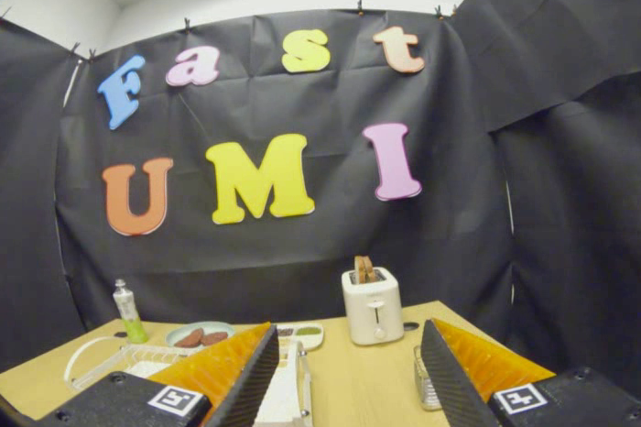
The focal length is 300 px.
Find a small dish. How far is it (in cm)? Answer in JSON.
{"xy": [303, 333], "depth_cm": 67.4}
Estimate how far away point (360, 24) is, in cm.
101.6
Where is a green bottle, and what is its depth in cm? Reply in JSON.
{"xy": [130, 314], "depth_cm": 59.4}
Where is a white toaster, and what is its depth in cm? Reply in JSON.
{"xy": [372, 305], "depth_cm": 60.5}
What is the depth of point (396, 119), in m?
0.998
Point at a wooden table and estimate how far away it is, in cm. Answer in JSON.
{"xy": [363, 422], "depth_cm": 31.5}
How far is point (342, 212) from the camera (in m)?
0.963
